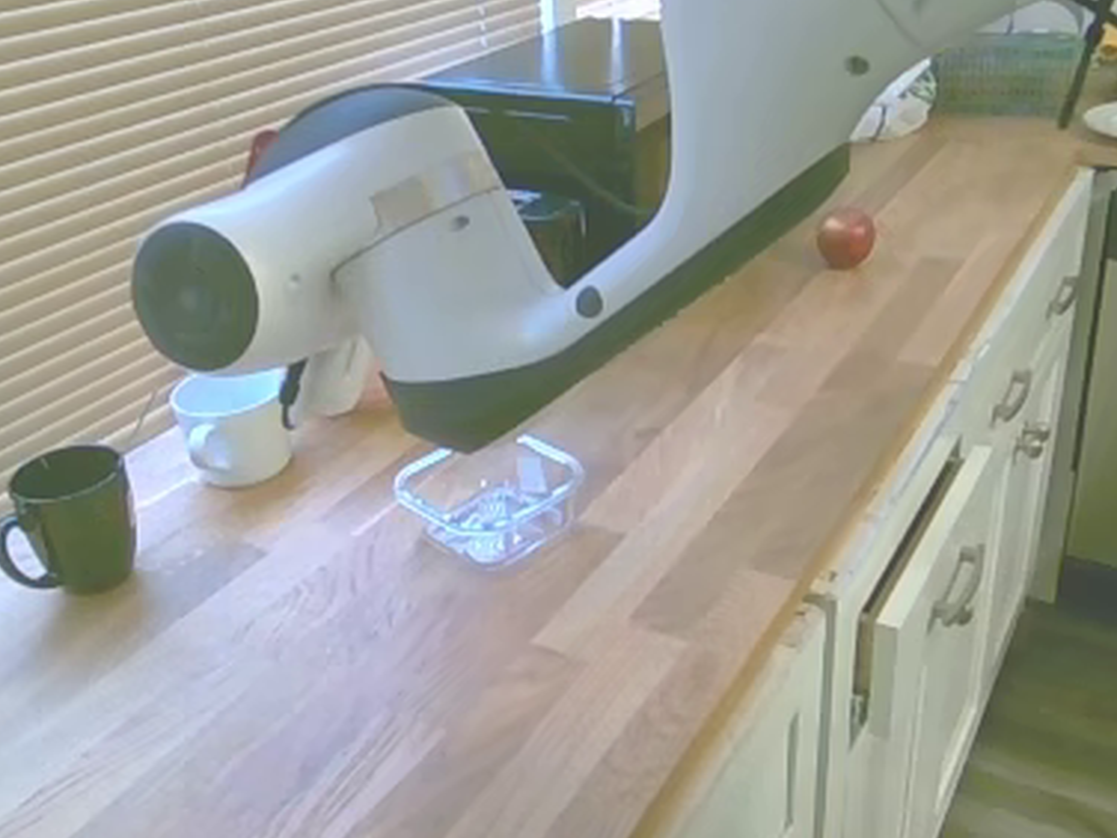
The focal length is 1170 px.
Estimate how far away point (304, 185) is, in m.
0.544
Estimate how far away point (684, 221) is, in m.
0.480
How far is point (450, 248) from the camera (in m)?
0.549
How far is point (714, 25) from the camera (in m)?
0.429
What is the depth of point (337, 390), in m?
0.742
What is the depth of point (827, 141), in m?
0.458
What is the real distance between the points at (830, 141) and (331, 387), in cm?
38.0
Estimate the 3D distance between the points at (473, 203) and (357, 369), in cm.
24.5
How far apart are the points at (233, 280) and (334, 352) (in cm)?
19.1
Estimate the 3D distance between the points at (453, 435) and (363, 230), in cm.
10.7
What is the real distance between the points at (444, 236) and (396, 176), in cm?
3.5
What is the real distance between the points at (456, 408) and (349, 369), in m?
0.217
